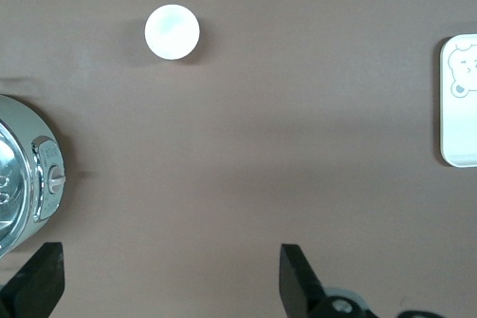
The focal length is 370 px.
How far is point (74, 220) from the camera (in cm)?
61.7
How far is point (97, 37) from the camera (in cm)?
60.0
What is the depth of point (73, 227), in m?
0.618
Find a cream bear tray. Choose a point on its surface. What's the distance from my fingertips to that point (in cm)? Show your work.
Where the fingertips would meet: at (171, 263), depth ≈ 16.4 cm
Cream bear tray: at (468, 54), depth ≈ 61.0 cm
Ahead = object depth - fingertip depth = 61.0 - 16.4 = 44.6 cm
Right of the fingertips ≈ 47.0 cm
Down from the fingertips ≈ -18.0 cm
Distance = √(ahead² + right² + down²) = √(44.6² + 47.0² + (-18.0)²) = 67.2 cm
